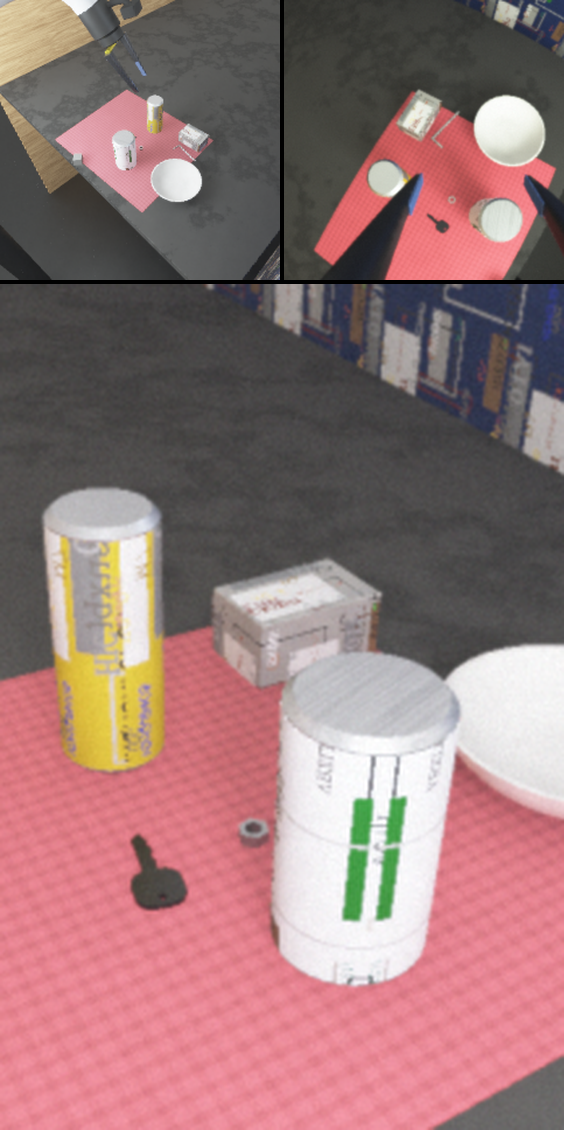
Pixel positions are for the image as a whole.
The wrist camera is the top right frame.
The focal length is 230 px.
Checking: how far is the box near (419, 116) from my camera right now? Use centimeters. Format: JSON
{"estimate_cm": 43.0}
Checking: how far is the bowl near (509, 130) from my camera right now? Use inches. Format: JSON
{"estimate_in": 17.6}
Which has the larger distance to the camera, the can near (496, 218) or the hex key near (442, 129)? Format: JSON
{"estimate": "hex key"}
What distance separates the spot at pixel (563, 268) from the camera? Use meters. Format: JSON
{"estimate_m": 1.052}
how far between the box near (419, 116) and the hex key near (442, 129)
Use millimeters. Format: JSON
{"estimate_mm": 60}
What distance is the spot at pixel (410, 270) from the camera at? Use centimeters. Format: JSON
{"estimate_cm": 39.2}
